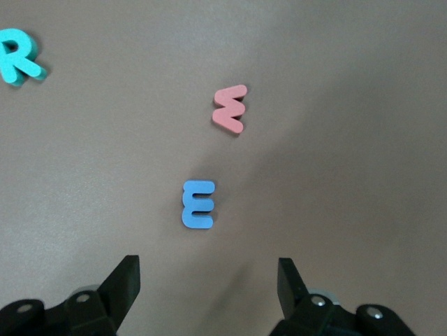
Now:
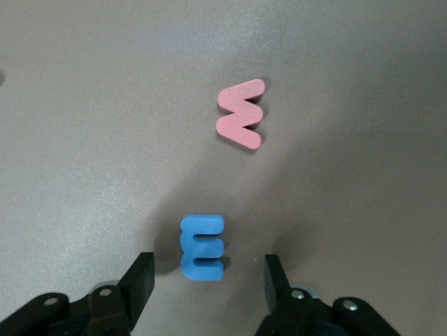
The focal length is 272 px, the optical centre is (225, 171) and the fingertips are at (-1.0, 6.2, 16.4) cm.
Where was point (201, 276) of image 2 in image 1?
[197, 225]
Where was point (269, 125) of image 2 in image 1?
[249, 117]
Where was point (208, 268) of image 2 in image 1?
[202, 218]
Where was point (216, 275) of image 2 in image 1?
[208, 224]
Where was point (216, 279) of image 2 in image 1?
[208, 227]
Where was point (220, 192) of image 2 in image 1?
[212, 163]
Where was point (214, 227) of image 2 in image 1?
[207, 189]
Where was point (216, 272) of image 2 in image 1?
[208, 222]
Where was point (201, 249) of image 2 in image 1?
[197, 204]
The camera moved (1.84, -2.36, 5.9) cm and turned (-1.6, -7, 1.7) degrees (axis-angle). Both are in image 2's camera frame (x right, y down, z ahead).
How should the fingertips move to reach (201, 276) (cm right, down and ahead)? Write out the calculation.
In image 1: (197, 225)
Lens distortion: small
Corrected for the turn = (197, 225) rotated by (1.6, 7, -1.7) degrees = (232, 217)
Disparity in y = 217 − 276 = -59 px
Pixels from centre = 217 − 171 = 46 px
Depth = (focal length × move down − pixels from centre × move ahead) ÷ disparity = (272 × (-2.36) − 46 × 5.9) ÷ (-59) = (-641.92 − 271.4) ÷ (-59) = -913.32 ÷ (-59) = 15.5 cm
Right of the camera = (x − centre x) × depth ÷ focal length = (201 − 225) × 15.5 ÷ 272 = -1.4 cm
Down from the camera = (y − centre y) × depth ÷ focal length = (276 − 171) × 15.5 ÷ 272 = 6.0 cm
Offset = (right, down, depth) − fingertips = (-1.4, 6.0, 15.5) − (-1.0, 6.2, 16.4) = (-0.4, -0.2, -0.9) cm
Between the fingers? yes
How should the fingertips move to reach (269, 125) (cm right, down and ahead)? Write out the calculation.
In image 1: (249, 117)
Lens distortion: small
Corrected for the turn = (249, 117) rotated by (1.6, 7, -1.7) degrees = (281, 107)
Disparity in y = 107 − 125 = -18 px
Pixels from centre = 107 − 171 = -64 px
Depth = (focal length × move down − pixels from centre × move ahead) ÷ disparity = (272 × (-2.36) − (-64) × 5.9) ÷ (-18) = (-641.92 − (-377.6)) ÷ (-18) = -264.32 ÷ (-18) = 14.7 cm
Right of the camera = (x − centre x) × depth ÷ focal length = (269 − 225) × 14.7 ÷ 272 = 2.4 cm
Down from the camera = (y − centre y) × depth ÷ focal length = (125 − 171) × 14.7 ÷ 272 = -2.5 cm
Offset = (right, down, depth) − fingertips = (2.4, -2.5, 14.7) − (-1.0, 6.2, 16.4) = (3.4, -8.7, -1.7) cm
Between the fingers? no
